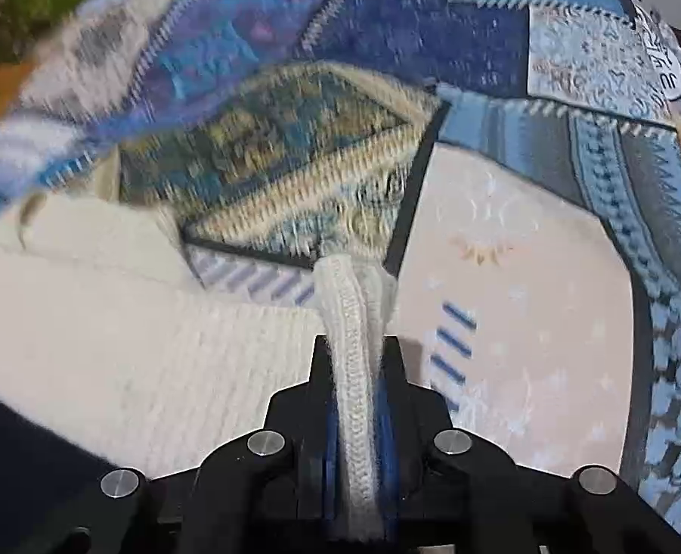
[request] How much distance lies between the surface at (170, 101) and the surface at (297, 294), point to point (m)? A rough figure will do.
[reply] 0.30 m
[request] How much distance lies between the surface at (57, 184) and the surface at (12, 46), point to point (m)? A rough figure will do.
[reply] 1.43 m
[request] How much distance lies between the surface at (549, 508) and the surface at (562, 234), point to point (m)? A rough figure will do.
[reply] 0.13 m
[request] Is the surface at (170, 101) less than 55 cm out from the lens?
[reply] yes
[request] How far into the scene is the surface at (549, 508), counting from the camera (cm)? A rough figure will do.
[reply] 7 cm
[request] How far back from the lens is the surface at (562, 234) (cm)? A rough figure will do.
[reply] 17 cm
